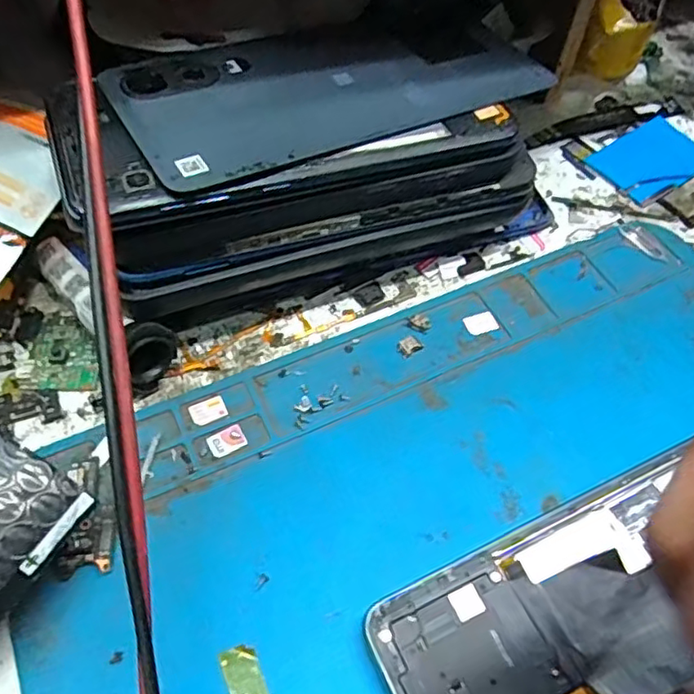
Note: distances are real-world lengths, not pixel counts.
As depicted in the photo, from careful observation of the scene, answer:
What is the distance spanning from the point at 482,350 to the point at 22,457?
0.16 meters

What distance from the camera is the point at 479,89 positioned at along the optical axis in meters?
0.23

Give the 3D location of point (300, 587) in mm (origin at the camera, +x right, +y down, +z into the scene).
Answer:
(-14, 74, 188)

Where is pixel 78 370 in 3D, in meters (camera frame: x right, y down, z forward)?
(-0.101, 0.009, 0.230)

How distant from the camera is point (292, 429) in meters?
0.22

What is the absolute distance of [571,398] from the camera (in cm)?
23.2

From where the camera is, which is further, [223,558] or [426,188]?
[426,188]

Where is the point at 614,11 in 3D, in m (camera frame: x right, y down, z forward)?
(0.135, -0.169, 0.307)

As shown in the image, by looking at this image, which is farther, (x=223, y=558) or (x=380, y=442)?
(x=380, y=442)

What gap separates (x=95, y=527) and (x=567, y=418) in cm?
16.8

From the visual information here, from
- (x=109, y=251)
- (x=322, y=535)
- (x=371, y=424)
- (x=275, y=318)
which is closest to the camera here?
(x=109, y=251)

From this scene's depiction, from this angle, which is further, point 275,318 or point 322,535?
point 275,318

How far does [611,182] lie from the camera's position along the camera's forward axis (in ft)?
0.98

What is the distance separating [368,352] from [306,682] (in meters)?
0.12

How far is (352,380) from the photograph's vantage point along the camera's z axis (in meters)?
0.23

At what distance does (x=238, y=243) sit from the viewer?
0.690ft

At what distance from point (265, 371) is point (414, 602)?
9.9 cm

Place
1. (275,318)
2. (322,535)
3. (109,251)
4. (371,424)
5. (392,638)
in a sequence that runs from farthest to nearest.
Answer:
(275,318) → (371,424) → (322,535) → (392,638) → (109,251)

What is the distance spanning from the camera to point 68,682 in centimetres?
17.2

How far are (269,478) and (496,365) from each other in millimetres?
97

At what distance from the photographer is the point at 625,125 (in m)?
0.32

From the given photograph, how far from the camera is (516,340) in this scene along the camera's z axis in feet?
0.80

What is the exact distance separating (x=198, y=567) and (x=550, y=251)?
0.644ft
